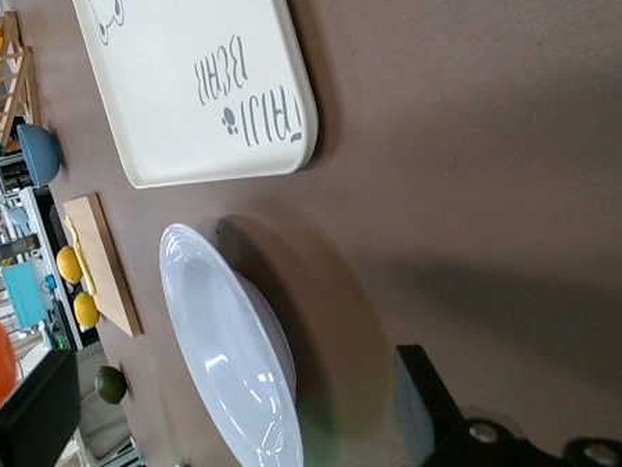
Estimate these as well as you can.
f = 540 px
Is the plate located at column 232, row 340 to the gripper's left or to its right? left
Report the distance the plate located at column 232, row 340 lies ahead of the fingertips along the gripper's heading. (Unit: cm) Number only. 28.9
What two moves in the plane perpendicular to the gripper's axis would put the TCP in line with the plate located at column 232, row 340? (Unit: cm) left by 2.3, down by 13.3
